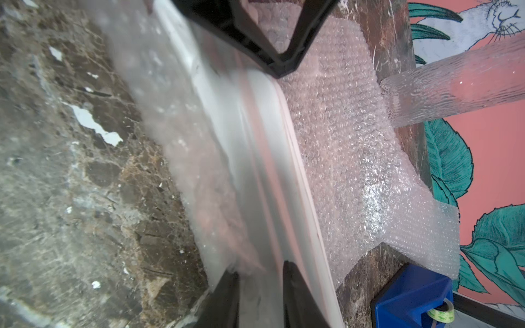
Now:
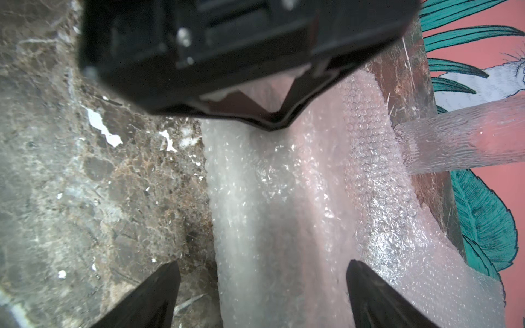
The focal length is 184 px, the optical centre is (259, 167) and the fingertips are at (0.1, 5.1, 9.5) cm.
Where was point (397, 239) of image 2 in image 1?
[386, 188]
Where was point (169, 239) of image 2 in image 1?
[192, 229]
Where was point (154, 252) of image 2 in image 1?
[180, 244]
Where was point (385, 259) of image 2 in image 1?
[377, 206]
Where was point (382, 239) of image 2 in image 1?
[374, 190]
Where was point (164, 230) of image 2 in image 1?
[186, 222]
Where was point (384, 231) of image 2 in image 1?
[375, 183]
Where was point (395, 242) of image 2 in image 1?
[385, 191]
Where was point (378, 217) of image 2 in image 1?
[369, 171]
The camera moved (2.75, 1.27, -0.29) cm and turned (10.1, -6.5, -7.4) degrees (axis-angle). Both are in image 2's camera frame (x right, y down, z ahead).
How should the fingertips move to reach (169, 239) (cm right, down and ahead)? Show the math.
In image 1: (192, 229)
Lens distortion: small
Corrected for the turn = (192, 229) rotated by (-10.1, 6.5, 7.4) degrees = (201, 256)
Disparity in x = 201 - 169 = 32 px
Pixels from centre = 201 - 259 = -58 px
Depth = (focal length · move right - pixels from centre · move ahead) / disparity = (184 · 2.75 - (-58) · (-0.29)) / 32 = (506 - 16.82) / 32 = 489.18 / 32 = 15.3 cm
Right of the camera ≈ -7.5 cm
Down from the camera ≈ 5.5 cm
From the fingertips = (right, down, depth) - fingertips = (-7.5, 5.5, 15.3) - (0.1, 5.1, 9.5) = (-7.6, 0.4, 5.8) cm
Between the fingers? no
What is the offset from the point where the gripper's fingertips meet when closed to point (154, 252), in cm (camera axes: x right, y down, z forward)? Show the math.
In image 1: (180, 244)
Lens distortion: small
Corrected for the turn = (180, 244) rotated by (-10.1, 6.5, 7.4) degrees = (186, 270)
Disparity in x = 186 - 154 = 32 px
Pixels from centre = 186 - 259 = -73 px
Depth = (focal length · move right - pixels from centre · move ahead) / disparity = (184 · 2.75 - (-73) · (-0.29)) / 32 = (506 - 21.17) / 32 = 484.83 / 32 = 15.2 cm
Right of the camera ≈ -8.7 cm
Down from the camera ≈ 6.5 cm
From the fingertips = (right, down, depth) - fingertips = (-8.7, 6.5, 15.2) - (0.1, 5.1, 9.5) = (-8.8, 1.4, 5.7) cm
Between the fingers? no
